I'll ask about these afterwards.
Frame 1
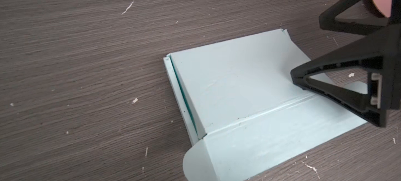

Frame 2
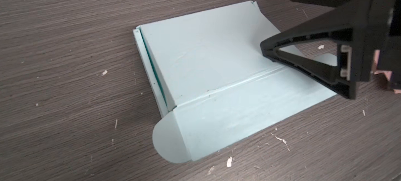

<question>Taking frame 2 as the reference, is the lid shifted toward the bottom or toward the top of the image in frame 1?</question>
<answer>toward the bottom</answer>
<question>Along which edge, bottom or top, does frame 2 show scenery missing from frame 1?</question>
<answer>bottom</answer>
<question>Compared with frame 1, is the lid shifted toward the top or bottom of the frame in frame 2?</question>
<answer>top</answer>
